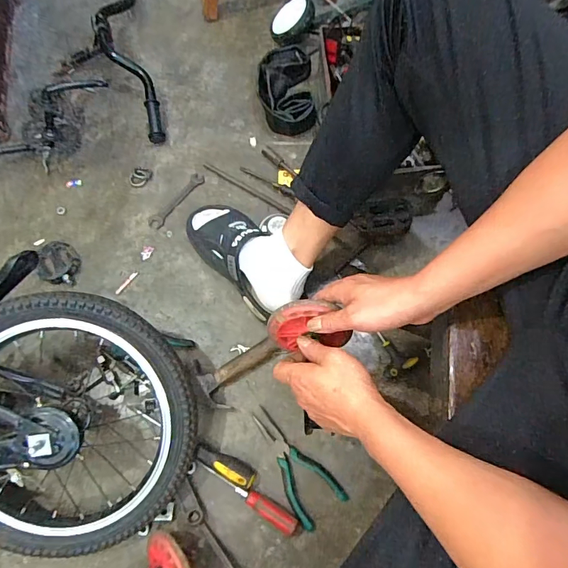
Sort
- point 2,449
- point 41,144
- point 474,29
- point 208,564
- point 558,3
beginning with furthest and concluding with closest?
point 41,144 > point 558,3 > point 208,564 > point 2,449 > point 474,29

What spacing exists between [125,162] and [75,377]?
0.44 metres

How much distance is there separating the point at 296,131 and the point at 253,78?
0.17m

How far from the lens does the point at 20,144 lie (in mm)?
858

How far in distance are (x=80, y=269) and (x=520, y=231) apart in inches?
28.52

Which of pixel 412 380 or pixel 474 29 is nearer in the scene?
pixel 474 29

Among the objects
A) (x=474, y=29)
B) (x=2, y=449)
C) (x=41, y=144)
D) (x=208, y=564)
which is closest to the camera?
(x=474, y=29)

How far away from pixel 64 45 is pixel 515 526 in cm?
119.8

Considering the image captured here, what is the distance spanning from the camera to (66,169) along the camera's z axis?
0.85 m

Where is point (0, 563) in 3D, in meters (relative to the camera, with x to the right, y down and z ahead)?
(-0.434, 0.428, 0.633)

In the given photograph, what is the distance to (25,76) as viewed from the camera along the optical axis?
3.029 feet

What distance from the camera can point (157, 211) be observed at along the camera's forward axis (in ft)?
2.71

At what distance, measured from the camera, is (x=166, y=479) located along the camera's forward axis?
23.50 inches

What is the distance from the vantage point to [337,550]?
0.62m

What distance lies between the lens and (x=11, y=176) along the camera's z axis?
0.85 m

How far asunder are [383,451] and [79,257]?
0.67m

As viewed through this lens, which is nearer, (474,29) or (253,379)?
(474,29)

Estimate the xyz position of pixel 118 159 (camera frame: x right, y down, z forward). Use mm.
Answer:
(-341, -256, 859)

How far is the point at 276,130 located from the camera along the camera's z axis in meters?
0.89

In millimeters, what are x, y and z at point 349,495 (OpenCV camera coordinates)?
(103, 330, 648)

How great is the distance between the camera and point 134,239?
0.81 meters

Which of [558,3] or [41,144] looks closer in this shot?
[558,3]
